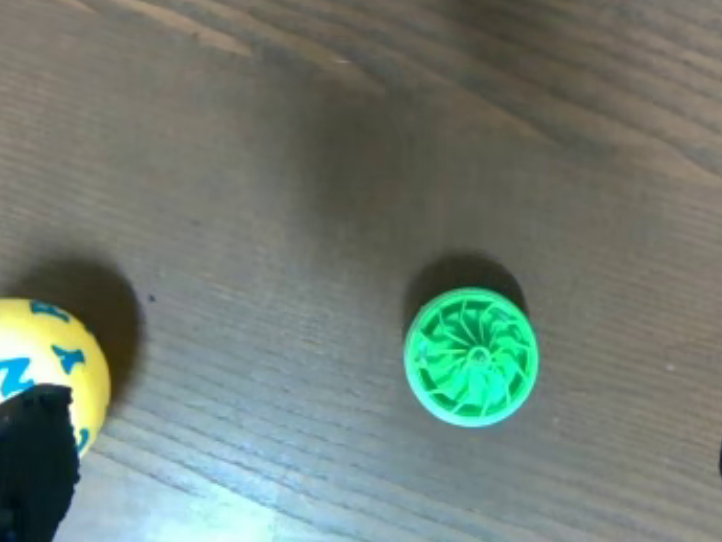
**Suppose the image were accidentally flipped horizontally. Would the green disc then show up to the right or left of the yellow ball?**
left

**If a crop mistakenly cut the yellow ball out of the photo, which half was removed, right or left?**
left

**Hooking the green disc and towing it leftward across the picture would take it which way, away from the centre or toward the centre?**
toward the centre

